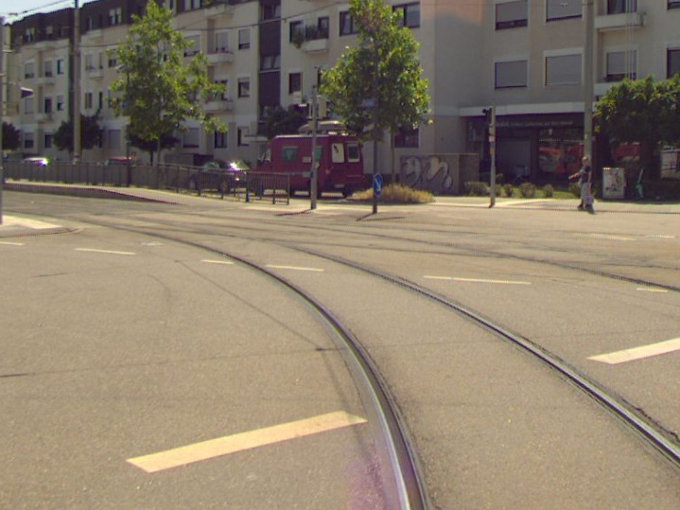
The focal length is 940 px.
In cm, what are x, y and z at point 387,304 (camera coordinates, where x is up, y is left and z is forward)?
(-48, -49, 975)

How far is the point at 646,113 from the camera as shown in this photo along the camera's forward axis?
32495mm

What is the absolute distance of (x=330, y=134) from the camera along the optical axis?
35916mm

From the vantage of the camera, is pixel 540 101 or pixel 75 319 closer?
pixel 75 319

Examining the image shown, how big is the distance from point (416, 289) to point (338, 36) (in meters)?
37.9

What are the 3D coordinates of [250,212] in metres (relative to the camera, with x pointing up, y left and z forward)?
(1.10, 2.40, 25.03)

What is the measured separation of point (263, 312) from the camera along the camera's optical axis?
9205mm

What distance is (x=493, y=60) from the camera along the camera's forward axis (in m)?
44.7

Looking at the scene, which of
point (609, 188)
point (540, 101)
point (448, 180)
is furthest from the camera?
point (540, 101)

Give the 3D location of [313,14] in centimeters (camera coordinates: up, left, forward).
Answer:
(1232, 142, 4919)

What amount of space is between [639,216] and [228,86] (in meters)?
27.2

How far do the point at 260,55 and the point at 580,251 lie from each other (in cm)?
4051

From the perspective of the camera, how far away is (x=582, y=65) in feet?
133

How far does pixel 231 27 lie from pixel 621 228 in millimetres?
38925

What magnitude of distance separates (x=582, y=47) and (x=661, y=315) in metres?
33.5

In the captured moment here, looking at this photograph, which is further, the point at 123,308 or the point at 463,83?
the point at 463,83

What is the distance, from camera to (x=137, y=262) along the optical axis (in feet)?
43.9

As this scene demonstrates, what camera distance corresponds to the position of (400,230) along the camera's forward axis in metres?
19.2

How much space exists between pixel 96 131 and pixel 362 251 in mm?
53845

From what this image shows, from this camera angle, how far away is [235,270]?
12486 mm

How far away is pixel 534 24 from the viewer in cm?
4212

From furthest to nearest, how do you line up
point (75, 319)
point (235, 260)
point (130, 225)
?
point (130, 225) → point (235, 260) → point (75, 319)

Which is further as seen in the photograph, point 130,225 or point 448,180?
point 448,180
